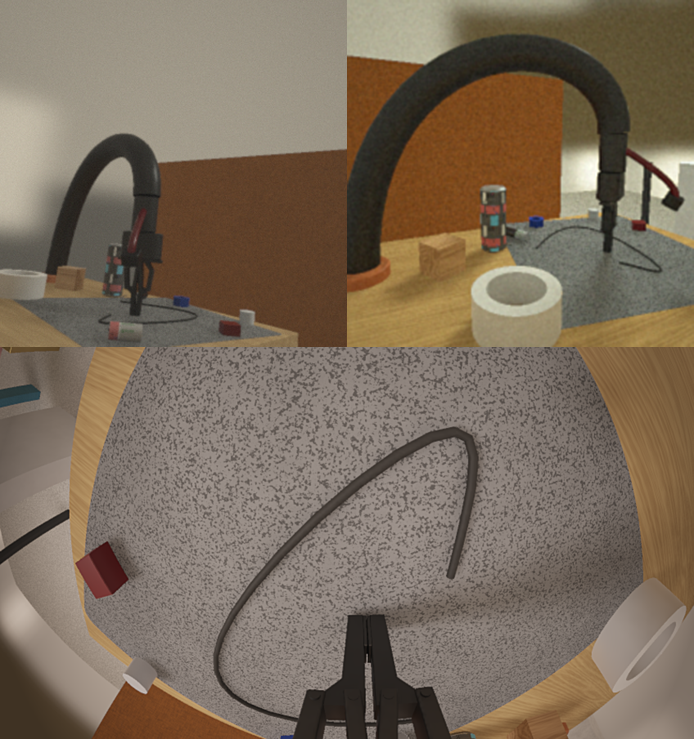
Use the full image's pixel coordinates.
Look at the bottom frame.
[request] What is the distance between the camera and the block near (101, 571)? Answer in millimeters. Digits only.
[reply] 119
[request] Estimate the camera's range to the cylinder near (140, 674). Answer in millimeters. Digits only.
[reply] 178
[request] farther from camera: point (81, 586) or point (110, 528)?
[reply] point (81, 586)
